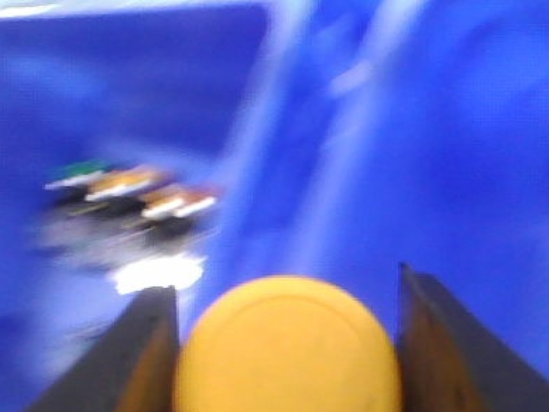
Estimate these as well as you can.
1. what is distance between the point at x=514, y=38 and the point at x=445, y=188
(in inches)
2.4
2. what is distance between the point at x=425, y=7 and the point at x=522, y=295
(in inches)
6.0
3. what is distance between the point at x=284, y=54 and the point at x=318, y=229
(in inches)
3.2
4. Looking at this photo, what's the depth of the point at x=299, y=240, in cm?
23.0
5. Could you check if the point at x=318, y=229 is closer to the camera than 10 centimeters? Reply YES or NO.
NO.
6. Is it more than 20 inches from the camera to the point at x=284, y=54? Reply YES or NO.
NO.
